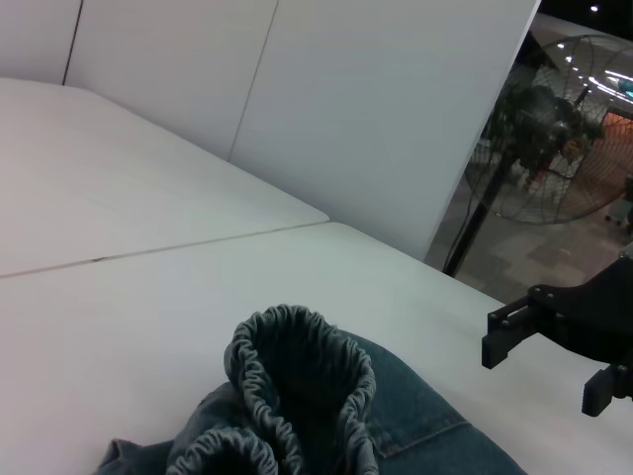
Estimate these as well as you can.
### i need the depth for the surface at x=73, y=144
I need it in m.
0.814 metres

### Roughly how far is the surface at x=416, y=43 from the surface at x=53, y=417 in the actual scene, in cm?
75.8 centimetres

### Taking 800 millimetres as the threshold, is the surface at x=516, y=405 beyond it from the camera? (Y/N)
N

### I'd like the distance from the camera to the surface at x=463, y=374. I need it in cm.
56.9 centimetres

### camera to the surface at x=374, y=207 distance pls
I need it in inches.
37.8 inches

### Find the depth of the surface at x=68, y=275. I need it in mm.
483 millimetres

